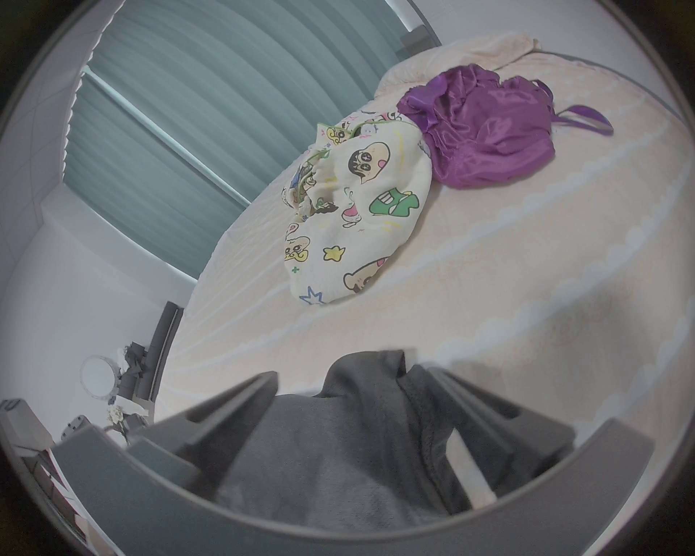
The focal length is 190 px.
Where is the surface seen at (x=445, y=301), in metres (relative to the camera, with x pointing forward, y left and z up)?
(0.126, -0.072, -0.017)

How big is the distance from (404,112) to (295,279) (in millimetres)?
281

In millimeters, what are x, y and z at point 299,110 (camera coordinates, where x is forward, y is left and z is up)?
(990, 320, 1144)

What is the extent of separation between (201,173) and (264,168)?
585mm

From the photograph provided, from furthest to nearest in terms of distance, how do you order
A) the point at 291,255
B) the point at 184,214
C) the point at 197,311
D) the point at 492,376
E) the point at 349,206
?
1. the point at 184,214
2. the point at 197,311
3. the point at 349,206
4. the point at 291,255
5. the point at 492,376

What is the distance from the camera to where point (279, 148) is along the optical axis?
1.187 meters

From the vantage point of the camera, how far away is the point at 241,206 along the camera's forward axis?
151.2 centimetres

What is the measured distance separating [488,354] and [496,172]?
0.151 m

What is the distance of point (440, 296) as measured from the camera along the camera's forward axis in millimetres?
131

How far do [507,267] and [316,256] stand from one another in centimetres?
16.5

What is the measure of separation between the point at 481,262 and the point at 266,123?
1.560 metres

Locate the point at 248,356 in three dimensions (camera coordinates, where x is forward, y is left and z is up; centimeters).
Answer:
(24.7, 14.6, -11.5)

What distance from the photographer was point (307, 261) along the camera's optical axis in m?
0.195

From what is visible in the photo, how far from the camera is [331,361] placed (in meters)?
0.160

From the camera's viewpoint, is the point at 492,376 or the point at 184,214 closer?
the point at 492,376

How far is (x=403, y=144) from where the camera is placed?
152mm

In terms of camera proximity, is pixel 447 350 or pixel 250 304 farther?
pixel 250 304

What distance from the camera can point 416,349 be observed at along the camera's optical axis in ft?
0.401

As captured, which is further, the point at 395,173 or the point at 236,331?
the point at 236,331

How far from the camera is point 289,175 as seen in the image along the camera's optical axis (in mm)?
782

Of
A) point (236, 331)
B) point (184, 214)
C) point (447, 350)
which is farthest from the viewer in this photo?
point (184, 214)

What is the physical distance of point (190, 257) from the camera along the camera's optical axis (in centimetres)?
188.9

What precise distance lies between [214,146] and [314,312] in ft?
5.486
